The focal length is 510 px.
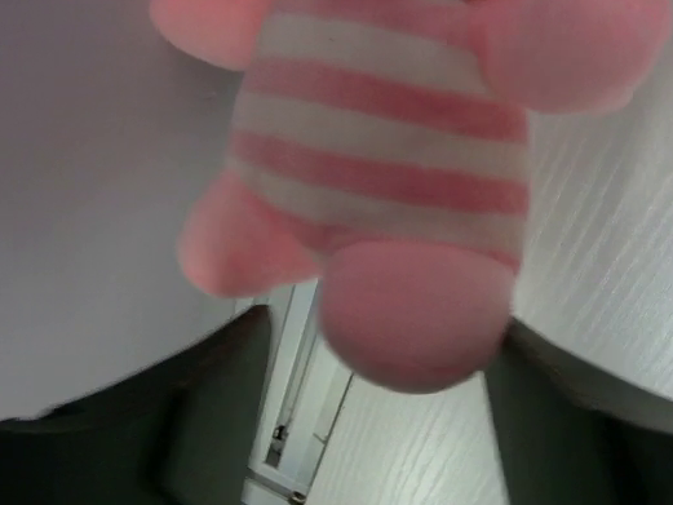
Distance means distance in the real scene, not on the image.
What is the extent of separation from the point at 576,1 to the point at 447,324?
0.208 feet

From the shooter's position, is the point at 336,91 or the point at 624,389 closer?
the point at 624,389

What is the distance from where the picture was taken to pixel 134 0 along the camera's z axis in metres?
0.132

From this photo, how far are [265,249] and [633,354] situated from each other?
5.08 inches

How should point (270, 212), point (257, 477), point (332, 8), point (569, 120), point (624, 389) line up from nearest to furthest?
1. point (624, 389)
2. point (332, 8)
3. point (270, 212)
4. point (569, 120)
5. point (257, 477)

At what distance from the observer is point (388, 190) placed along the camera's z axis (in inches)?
4.21

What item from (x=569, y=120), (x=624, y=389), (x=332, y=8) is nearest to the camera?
(x=624, y=389)

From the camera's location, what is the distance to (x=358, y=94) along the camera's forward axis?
0.344 ft

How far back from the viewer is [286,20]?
0.365ft

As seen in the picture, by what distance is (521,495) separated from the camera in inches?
4.05

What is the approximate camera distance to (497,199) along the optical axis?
106 millimetres

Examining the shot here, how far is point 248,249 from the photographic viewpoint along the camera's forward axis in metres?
0.130

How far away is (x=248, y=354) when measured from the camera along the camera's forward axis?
0.124 metres

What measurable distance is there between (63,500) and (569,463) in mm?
70

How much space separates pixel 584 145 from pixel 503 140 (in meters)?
0.060

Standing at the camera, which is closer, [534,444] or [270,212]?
[534,444]

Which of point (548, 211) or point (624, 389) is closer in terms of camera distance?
point (624, 389)

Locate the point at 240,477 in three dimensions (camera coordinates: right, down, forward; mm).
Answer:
(-22, 52, 117)

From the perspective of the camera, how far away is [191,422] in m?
0.088

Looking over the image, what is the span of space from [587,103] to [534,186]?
0.067 meters

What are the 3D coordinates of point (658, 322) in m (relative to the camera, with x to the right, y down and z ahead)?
(0.105, 0.023, 0.157)

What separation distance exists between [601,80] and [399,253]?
5.0 cm

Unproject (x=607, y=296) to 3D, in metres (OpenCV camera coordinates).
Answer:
(0.090, 0.015, 0.161)
